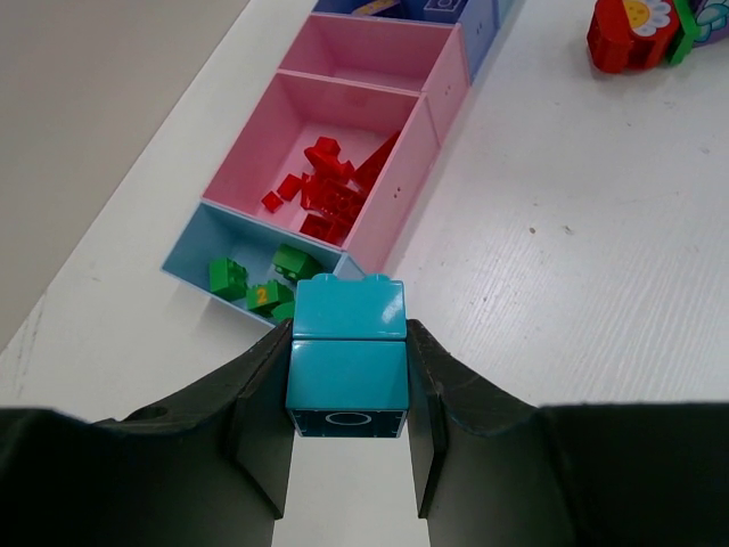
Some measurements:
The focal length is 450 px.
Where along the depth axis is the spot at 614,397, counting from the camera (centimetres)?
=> around 30.9cm
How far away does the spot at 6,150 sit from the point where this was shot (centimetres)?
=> around 45.2cm
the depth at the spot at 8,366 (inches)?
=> around 20.5in
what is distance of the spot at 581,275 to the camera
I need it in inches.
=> around 13.6in
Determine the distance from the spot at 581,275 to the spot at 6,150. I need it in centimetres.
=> around 56.3cm
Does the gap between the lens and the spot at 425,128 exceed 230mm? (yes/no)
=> yes
